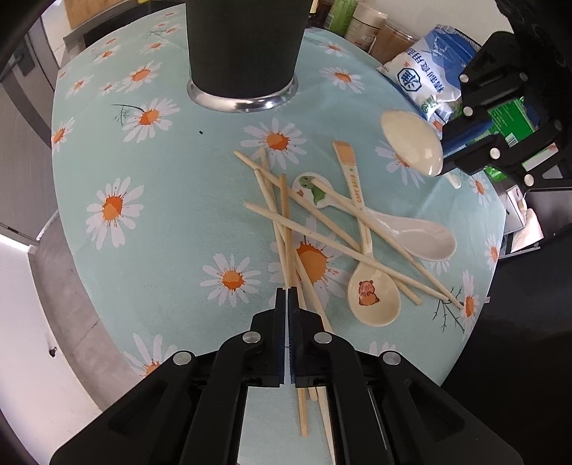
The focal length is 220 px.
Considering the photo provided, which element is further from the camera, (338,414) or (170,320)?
(170,320)

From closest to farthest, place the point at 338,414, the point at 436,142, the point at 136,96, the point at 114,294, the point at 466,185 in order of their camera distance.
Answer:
1. the point at 338,414
2. the point at 436,142
3. the point at 114,294
4. the point at 136,96
5. the point at 466,185

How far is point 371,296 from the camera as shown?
15.1 centimetres

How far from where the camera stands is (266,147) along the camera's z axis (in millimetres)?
172

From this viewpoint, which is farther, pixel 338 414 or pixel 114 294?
pixel 114 294

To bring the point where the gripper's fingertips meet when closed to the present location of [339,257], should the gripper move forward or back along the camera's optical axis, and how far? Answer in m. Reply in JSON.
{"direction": "forward", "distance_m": 0.027}

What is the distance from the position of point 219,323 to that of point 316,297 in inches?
2.63

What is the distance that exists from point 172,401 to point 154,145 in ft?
0.620

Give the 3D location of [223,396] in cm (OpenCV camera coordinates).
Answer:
(-1.8, 4.3, 4.8)

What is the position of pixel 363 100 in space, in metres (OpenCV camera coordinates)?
(0.091, -0.165, 0.214)

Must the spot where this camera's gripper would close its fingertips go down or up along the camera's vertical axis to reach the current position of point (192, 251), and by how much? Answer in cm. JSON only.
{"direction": "up", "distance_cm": 2.7}

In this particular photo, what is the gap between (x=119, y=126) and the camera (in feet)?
0.507

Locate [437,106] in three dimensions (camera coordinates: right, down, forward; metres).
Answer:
(0.219, -0.193, 0.223)

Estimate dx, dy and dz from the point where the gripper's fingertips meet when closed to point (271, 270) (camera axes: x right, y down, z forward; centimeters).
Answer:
(-1.1, -1.4, 1.6)

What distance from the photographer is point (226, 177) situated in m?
0.159

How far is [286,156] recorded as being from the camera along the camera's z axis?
0.564 feet

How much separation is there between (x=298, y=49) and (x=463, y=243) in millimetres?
261

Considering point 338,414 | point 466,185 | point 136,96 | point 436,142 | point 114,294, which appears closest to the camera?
point 338,414

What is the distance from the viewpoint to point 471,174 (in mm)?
101

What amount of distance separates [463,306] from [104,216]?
343 millimetres

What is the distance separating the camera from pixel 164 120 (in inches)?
6.44

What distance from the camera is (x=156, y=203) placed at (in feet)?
0.472

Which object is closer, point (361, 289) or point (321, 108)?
point (361, 289)

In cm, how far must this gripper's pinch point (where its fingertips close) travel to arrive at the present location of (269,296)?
1.6

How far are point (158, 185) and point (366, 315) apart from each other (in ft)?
0.590

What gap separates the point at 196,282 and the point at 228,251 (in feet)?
0.098

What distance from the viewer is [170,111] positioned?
0.550 ft
